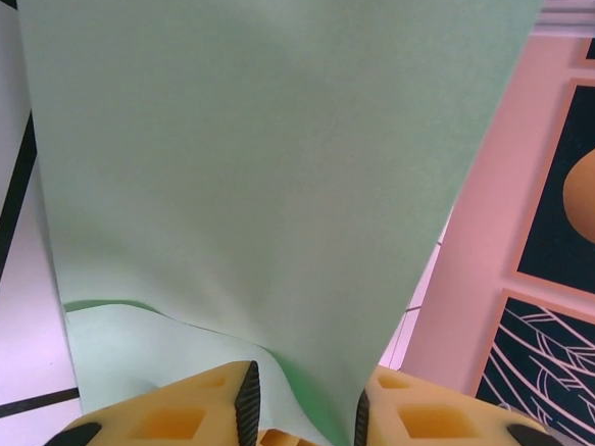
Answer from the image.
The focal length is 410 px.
Seen from the camera, the point at (561, 178) lies at a depth of 615 millimetres.
The depth of the point at (569, 258) is 595 millimetres.
The point at (552, 190) appears at a camera distance of 617 millimetres.
Between the point at (119, 246) and the point at (476, 386), the one more in the foreground is the point at (119, 246).
The point at (443, 284) sits 654 millimetres from the camera.
